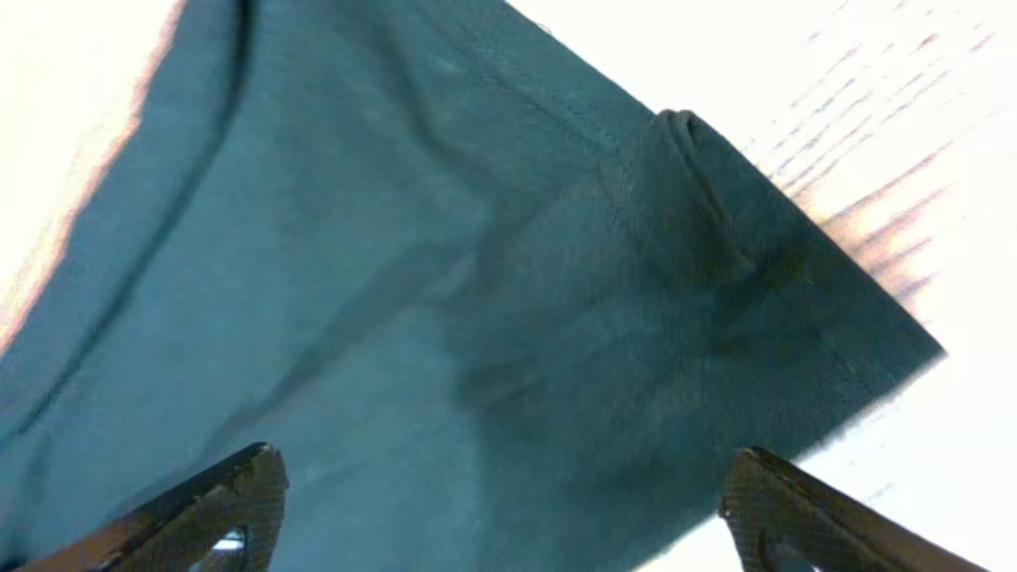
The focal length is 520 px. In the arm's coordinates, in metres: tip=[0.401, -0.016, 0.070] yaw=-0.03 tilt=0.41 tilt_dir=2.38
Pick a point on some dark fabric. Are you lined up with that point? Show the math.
Dark fabric: pixel (436, 272)
Spot straight below the gripper: (578, 354)
Offset right in the image ≈ -0.052 m
Offset up in the image ≈ 0.024 m
Image right, in the arm's axes = (cos(yaw), sin(yaw)) = (cos(-0.03), sin(-0.03)) = (1.000, -0.030)
Image up, in the arm's axes = (-sin(yaw), cos(yaw)) = (0.030, 1.000)
Move = offset right · image right + offset up · image up = -0.052 · (1.000, -0.030) + 0.024 · (0.030, 1.000) = (-0.051, 0.026) m
Goal = tip + move = (0.401, -0.016) + (-0.051, 0.026) = (0.350, 0.010) m
Length of the move = √((-0.051)² + 0.026²) = 0.057 m
Lined up (within 0.02 m)? 0.057 ≥ 0.02, so no
